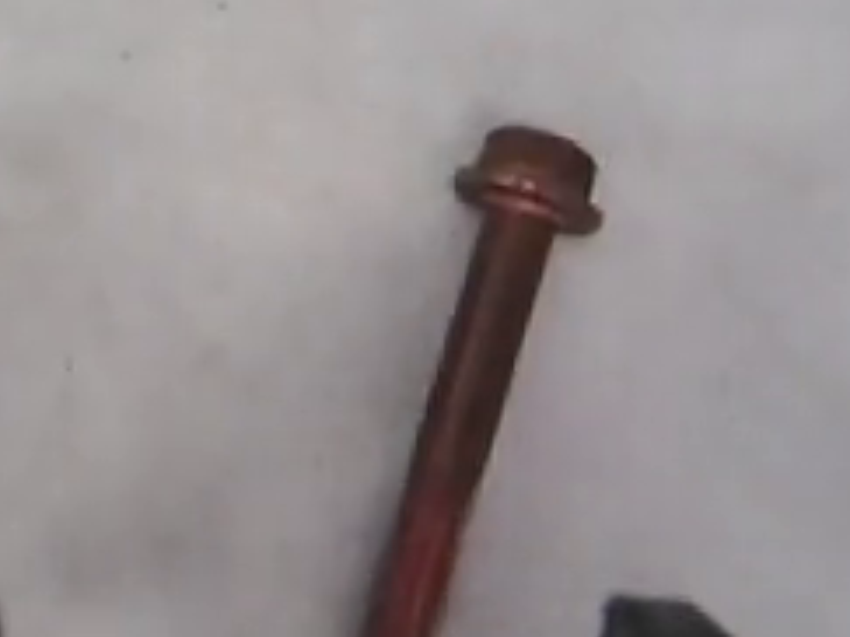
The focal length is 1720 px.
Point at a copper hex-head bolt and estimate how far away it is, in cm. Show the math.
Pixel: (533, 176)
Opposite edges: (361, 635), (553, 135)
Size in the image = √((553 − 361)² + (635 − 135)²) = 536 px
Physical size ≈ 6.8 cm
Distance = focal length × physical size / size in the image = 1720 × 6.8 / 536 = 21.8 cm
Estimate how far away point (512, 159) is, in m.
0.221
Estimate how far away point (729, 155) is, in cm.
23.6
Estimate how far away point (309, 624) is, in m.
0.215
